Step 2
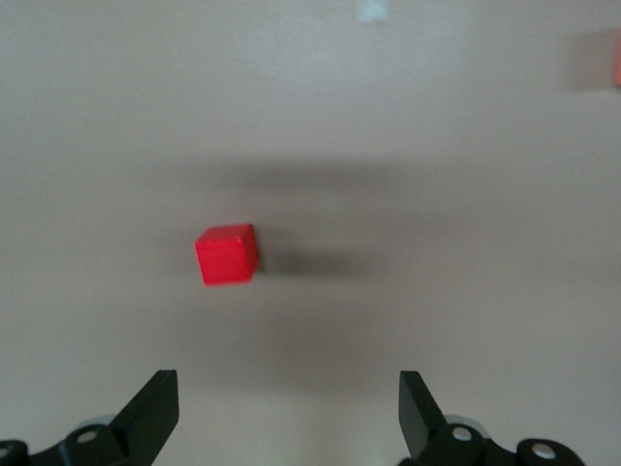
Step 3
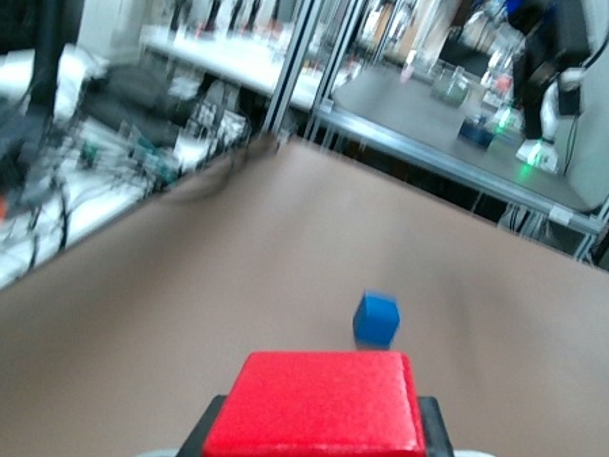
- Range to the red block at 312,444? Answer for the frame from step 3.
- Approx. 115 mm.
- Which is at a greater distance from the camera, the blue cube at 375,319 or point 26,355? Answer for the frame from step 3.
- The blue cube at 375,319.
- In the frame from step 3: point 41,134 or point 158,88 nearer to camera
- Point 41,134.
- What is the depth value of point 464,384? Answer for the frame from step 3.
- Approx. 696 mm.
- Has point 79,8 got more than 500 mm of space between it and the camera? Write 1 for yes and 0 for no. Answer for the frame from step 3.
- 1
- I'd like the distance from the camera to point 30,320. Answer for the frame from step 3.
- Approx. 559 mm.
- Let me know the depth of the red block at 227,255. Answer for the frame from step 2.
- Approx. 363 mm.
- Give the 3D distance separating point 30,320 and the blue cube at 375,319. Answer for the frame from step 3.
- Approx. 393 mm.
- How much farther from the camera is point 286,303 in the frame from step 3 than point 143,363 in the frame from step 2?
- 264 mm.
